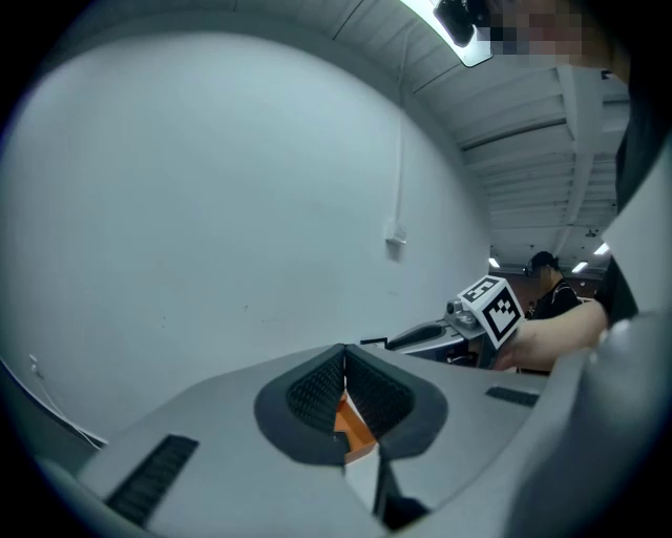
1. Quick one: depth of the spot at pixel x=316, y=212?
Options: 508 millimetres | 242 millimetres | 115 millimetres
508 millimetres
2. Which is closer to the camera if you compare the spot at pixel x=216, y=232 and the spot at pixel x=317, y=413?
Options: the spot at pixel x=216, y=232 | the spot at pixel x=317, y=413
the spot at pixel x=317, y=413
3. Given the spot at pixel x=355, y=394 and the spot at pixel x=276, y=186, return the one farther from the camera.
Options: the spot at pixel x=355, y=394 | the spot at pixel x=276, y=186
the spot at pixel x=276, y=186
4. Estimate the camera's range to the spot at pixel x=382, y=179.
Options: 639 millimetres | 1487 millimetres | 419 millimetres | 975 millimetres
639 millimetres
